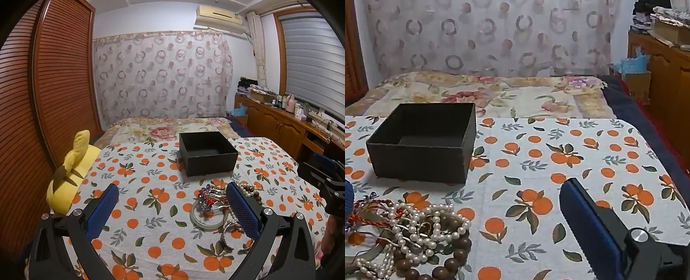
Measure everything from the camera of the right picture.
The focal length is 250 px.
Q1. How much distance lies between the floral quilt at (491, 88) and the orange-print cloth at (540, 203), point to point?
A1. 3.8 feet

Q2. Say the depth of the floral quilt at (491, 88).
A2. 4.5 feet

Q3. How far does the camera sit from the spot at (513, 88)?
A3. 4.5 feet

